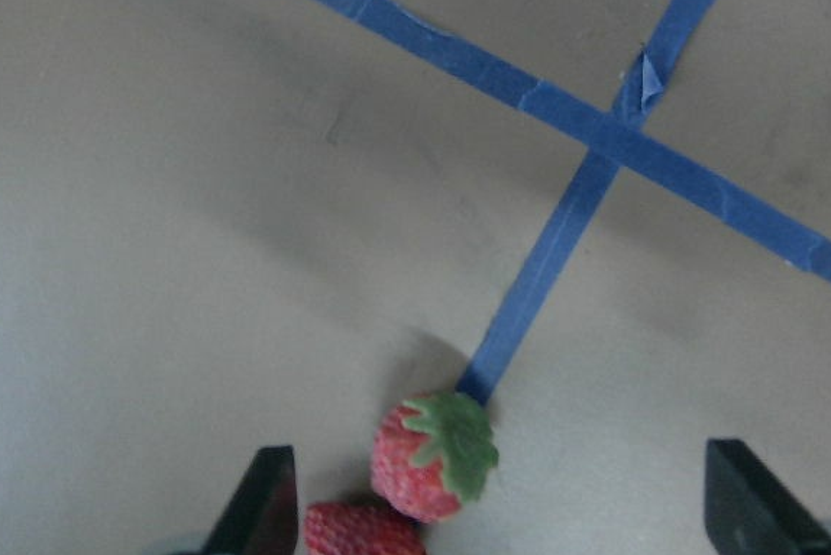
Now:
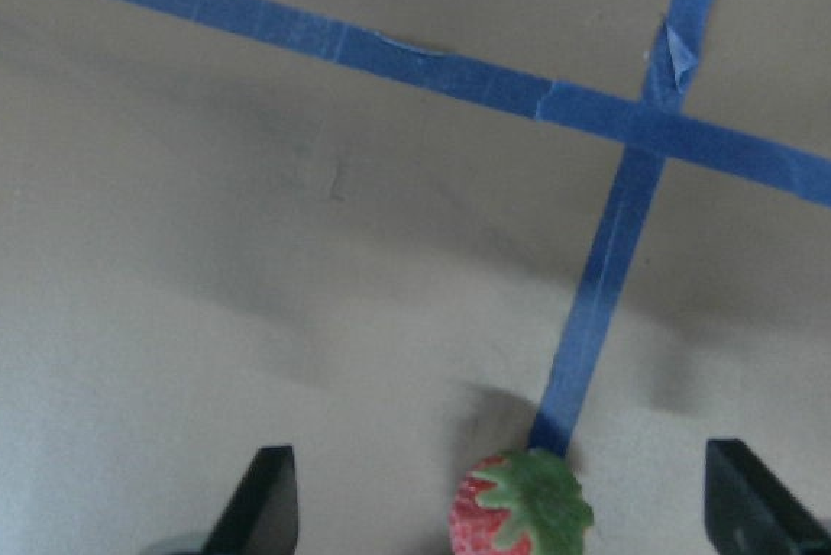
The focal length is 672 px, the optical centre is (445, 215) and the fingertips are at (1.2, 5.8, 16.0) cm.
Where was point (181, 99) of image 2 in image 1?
[211, 24]
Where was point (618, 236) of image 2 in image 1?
[567, 226]
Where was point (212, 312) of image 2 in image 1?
[199, 220]
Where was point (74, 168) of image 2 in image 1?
[99, 66]
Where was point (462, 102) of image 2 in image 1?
[458, 80]
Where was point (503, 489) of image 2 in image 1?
[426, 417]
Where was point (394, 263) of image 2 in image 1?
[370, 209]
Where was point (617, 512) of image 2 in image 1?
[518, 464]
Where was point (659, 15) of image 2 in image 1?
[639, 43]
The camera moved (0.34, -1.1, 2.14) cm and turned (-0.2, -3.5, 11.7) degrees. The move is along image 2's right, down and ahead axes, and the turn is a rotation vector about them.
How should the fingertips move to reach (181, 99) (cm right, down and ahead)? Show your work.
Match in image 1: (211, 24)
Lens distortion: small
Without the rotation = (211, 24) rotated by (0.2, 3.5, -11.7) degrees = (223, 72)
Disparity in x = 223 - 181 = 42 px
Pixels from centre = 223 - 445 = -222 px
Depth = (focal length * move right - pixels from centre * move ahead) / disparity = (672 * 0.34 - (-222) * 2.14) / 42 = (228.48 - (-475.08)) / 42 = 703.56 / 42 = 16.8 cm
Right of the camera = (x - centre x) * depth / focal length = (181 - 445) * 16.8 / 672 = -6.6 cm
Down from the camera = (y - centre y) * depth / focal length = (99 - 215) * 16.8 / 672 = -2.9 cm
From the fingertips = (right, down, depth) - fingertips = (-6.6, -2.9, 16.8) - (1.2, 5.8, 16.0) = (-7.8, -8.7, 0.8) cm
If I closed now, would that point be between the fingertips? no
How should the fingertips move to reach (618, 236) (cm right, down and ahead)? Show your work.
Match in image 1: (567, 226)
Lens distortion: small
Without the rotation = (567, 226) rotated by (0.2, 3.5, -11.7) degrees = (609, 194)
Disparity in y = 194 - 236 = -42 px
Pixels from centre = 194 - 215 = -21 px
Depth = (focal length * move down - pixels from centre * move ahead) / disparity = (672 * (-1.1) - (-21) * 2.14) / (-42) = (-739.2 - (-44.94)) / (-42) = -694.26 / (-42) = 16.5 cm
Right of the camera = (x - centre x) * depth / focal length = (618 - 445) * 16.5 / 672 = 4.2 cm
Down from the camera = (y - centre y) * depth / focal length = (236 - 215) * 16.5 / 672 = 0.5 cm
From the fingertips = (right, down, depth) - fingertips = (4.2, 0.5, 16.5) - (1.2, 5.8, 16.0) = (3.0, -5.3, 0.5) cm
If I closed now, would that point be between the fingertips? no
